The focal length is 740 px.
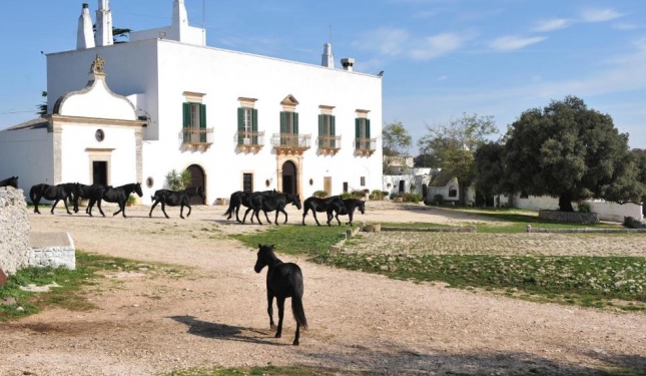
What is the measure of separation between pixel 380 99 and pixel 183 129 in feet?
59.1

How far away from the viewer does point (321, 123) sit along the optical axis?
159 ft

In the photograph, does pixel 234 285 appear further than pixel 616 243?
No

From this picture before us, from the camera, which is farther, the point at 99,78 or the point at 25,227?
the point at 99,78

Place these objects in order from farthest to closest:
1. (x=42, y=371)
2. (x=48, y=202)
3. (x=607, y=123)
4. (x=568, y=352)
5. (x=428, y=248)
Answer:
1. (x=607, y=123)
2. (x=48, y=202)
3. (x=428, y=248)
4. (x=568, y=352)
5. (x=42, y=371)

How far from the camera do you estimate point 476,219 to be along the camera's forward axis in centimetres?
3796

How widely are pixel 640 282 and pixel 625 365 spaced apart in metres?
5.97

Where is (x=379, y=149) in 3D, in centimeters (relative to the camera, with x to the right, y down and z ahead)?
(399, -271, 5300)

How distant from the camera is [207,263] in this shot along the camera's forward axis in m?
17.1

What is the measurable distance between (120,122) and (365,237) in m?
17.1

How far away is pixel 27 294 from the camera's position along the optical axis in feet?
39.4

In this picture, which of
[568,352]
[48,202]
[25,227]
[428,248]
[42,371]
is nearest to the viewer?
[42,371]

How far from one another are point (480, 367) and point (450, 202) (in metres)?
48.4

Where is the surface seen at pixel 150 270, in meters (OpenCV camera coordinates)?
(-3.53, 1.68, 15.27)

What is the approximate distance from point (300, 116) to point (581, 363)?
3861 cm

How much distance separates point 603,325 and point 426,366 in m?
4.08

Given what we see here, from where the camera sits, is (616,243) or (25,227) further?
(616,243)

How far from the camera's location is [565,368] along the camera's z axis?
8.87 meters

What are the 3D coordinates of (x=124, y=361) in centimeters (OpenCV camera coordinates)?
(-226, 197, 847)

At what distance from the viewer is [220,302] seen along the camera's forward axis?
12.4 metres

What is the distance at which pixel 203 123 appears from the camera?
1597 inches

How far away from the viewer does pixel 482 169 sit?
43.8 metres

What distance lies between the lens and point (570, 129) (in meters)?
40.1
